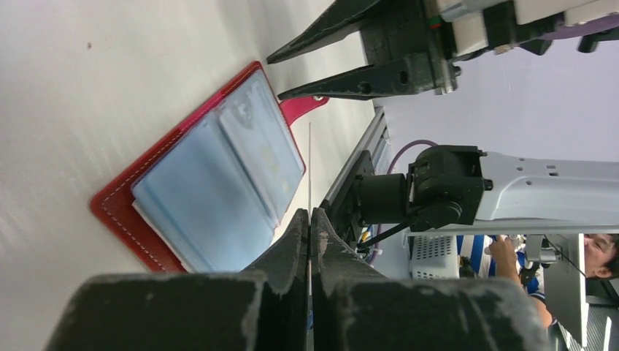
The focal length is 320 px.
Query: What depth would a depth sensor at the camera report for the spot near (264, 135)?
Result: 0.221 m
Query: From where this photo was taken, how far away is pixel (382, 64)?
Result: 0.190 m
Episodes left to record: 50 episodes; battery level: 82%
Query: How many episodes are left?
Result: There are 50 episodes left to record.
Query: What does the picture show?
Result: Robot grippers are near a red-edged, wallet-like item with a pale blue inside on a light table, with a person in the background.
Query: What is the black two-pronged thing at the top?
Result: A robot gripper
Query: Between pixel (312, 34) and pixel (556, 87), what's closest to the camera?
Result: pixel (312, 34)
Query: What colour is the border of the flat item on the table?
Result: Red
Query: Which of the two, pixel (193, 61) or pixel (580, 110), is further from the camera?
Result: pixel (580, 110)
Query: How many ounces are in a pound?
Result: There are 16 ounces in a pound.
